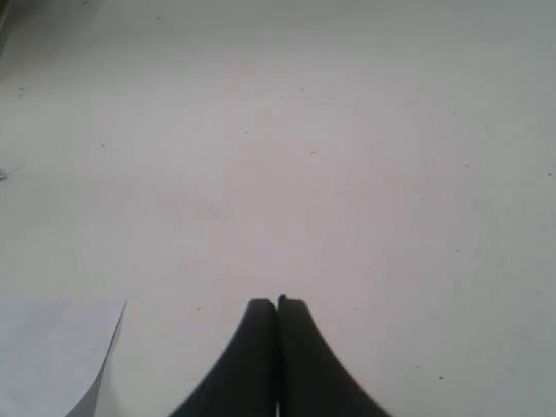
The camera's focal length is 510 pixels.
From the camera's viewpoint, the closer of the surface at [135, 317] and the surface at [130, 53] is the surface at [135, 317].
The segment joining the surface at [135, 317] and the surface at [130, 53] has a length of 31.5 centimeters.
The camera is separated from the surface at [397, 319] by 27.2 centimeters.
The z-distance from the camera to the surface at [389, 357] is 25.6 centimeters.
